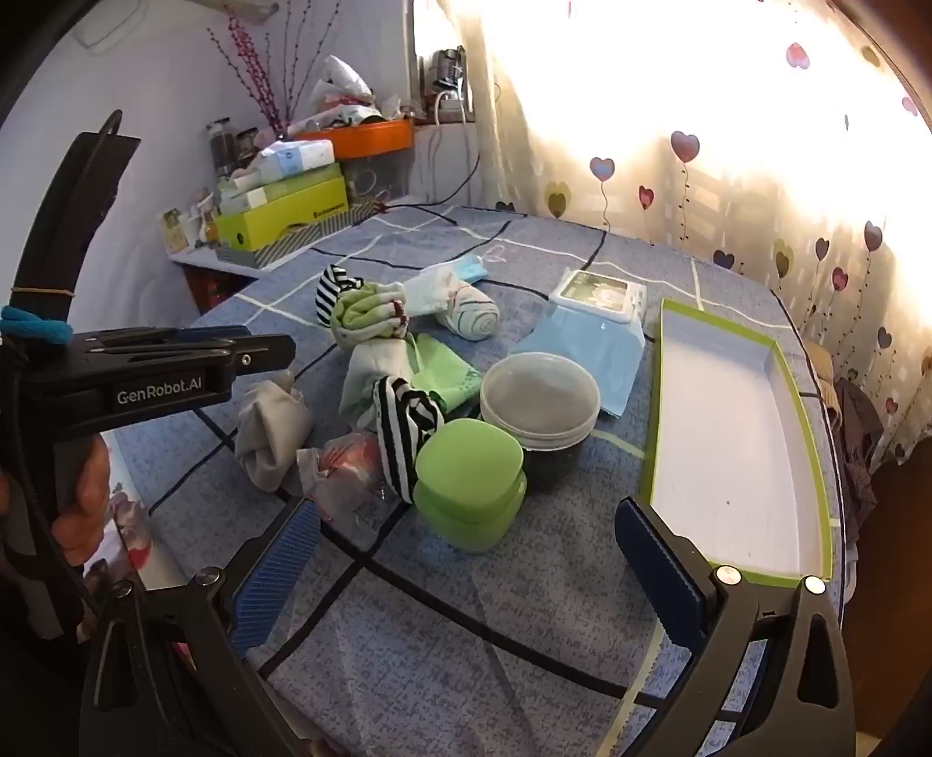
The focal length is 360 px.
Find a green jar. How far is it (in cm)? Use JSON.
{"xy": [470, 484], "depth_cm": 15.9}
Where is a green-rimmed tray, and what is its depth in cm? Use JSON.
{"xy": [733, 474], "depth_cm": 21.3}
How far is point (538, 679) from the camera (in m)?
0.135
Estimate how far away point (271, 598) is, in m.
0.069
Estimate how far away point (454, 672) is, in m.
0.141
